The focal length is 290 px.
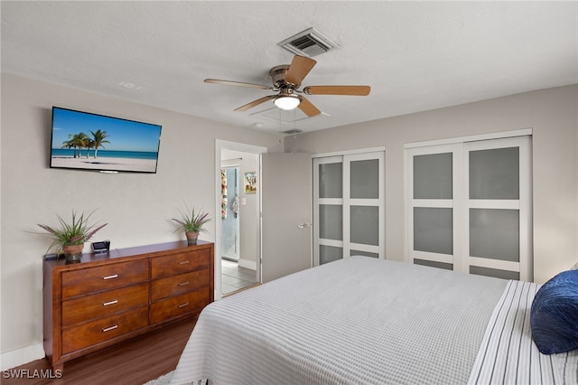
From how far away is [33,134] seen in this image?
2.53 metres

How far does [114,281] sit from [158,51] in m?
2.00

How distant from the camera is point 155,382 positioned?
7.12ft

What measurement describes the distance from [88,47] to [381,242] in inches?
147

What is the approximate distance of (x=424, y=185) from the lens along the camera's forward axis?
366 centimetres

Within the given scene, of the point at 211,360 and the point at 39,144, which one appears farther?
the point at 39,144

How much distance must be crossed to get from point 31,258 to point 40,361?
89cm

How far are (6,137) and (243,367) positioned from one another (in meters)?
2.68

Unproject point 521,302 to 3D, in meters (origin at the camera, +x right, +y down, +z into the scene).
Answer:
(1.45, 0.68, 1.79)

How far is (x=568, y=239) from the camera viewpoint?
268cm

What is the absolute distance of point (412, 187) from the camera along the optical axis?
374cm

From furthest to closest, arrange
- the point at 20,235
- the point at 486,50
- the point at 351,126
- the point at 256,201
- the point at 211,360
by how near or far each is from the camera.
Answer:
the point at 256,201, the point at 351,126, the point at 20,235, the point at 486,50, the point at 211,360

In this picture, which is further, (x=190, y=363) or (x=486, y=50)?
(x=486, y=50)

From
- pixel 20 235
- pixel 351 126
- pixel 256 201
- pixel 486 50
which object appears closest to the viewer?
pixel 486 50

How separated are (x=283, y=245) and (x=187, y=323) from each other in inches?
70.0

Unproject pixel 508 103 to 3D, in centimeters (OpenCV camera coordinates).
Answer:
(229, -93, 299)

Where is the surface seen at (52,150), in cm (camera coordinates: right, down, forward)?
(-209, -37, 254)

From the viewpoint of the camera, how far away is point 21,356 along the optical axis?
245cm

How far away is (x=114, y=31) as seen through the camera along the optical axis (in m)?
1.79

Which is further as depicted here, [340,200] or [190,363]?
[340,200]

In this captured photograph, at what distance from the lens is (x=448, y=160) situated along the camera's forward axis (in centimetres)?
348

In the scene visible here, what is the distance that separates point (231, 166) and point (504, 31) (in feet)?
16.3

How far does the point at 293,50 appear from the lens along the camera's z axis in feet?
6.53
